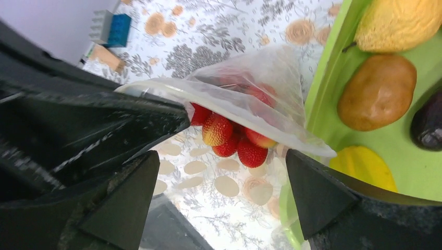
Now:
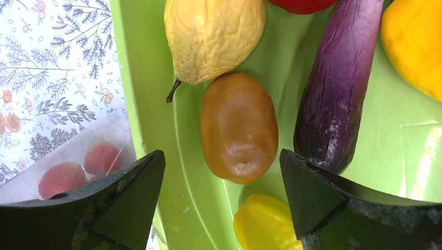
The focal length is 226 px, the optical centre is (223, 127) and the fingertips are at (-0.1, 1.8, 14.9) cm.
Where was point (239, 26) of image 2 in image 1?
[428, 23]
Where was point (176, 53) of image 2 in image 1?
[373, 22]
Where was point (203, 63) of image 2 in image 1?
[387, 36]
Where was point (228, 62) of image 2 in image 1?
[402, 44]
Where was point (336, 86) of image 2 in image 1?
out of view
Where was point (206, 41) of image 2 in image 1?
[405, 21]
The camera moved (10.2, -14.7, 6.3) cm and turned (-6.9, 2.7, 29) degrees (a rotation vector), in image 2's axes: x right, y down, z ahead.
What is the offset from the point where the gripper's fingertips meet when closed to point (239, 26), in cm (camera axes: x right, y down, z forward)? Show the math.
Same point in image 1: (428, 23)
Lens distortion: small
With the camera's turn undone = (428, 23) rotated by (6.9, -2.7, -29) degrees = (341, -98)
Parallax in y = -98 - 26 = -124 px
Pixels from centre = -98 - 127 = -225 px
Depth = (focal length * move down - pixels from centre * move ahead) / parallax = (226 * (-14.7) - (-225) * 6.3) / (-124) = (-3322.2 - (-1417.5)) / (-124) = -1904.7 / (-124) = 15.4 cm
Right of the camera = (x - centre x) * depth / focal length = (239 - 223) * 15.4 / 226 = 1.1 cm
Down from the camera = (y - centre y) * depth / focal length = (26 - 127) * 15.4 / 226 = -6.9 cm
From the fingertips = (right, down, depth) - fingertips = (1.1, -6.9, 15.4) - (-0.1, 1.8, 14.9) = (1.2, -8.7, 0.5) cm
Between the fingers? no
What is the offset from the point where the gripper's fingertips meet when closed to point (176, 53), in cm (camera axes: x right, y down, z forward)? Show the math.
Same point in image 1: (373, 22)
Lens distortion: small
With the camera's turn undone = (373, 22) rotated by (6.9, -2.7, -29) degrees = (291, -72)
Parallax in y = -72 - 53 = -125 px
Pixels from centre = -72 - 127 = -199 px
Depth = (focal length * move down - pixels from centre * move ahead) / parallax = (226 * (-14.7) - (-199) * 6.3) / (-125) = (-3322.2 - (-1253.7)) / (-125) = -2068.5 / (-125) = 16.5 cm
Right of the camera = (x - centre x) * depth / focal length = (176 - 223) * 16.5 / 226 = -3.4 cm
Down from the camera = (y - centre y) * depth / focal length = (53 - 127) * 16.5 / 226 = -5.4 cm
From the fingertips = (right, down, depth) - fingertips = (-3.4, -5.4, 16.5) - (-0.1, 1.8, 14.9) = (-3.3, -7.2, 1.6) cm
Between the fingers? no
